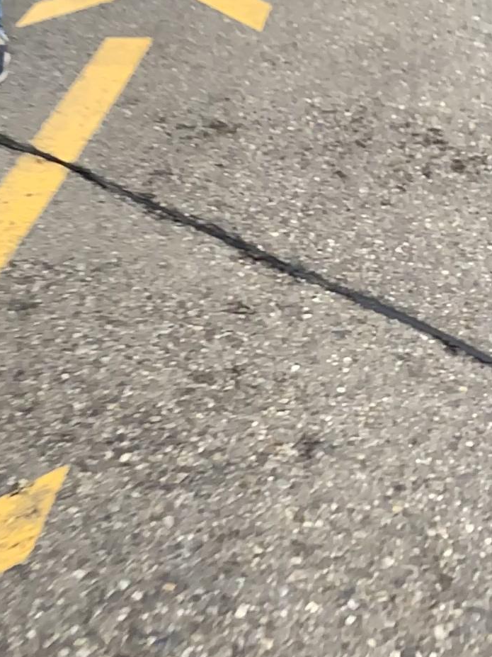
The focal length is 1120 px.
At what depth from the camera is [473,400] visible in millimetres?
1949

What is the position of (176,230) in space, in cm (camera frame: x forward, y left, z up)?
(246, 15, 21)

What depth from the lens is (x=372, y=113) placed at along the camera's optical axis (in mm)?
2891

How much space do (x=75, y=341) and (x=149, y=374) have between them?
7.2 inches

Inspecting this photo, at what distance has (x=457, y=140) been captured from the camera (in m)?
2.75

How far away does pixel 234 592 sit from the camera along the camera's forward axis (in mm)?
1620

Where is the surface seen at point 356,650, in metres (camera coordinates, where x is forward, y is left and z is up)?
(1.52, -0.15, -0.43)

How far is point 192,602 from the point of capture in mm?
1610

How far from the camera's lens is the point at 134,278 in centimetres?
231

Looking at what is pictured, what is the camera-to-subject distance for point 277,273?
2299 mm

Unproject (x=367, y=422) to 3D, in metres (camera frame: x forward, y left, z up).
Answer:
(1.91, -0.21, -0.16)

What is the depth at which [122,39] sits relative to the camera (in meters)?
3.40

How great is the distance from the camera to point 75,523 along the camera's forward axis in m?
1.75
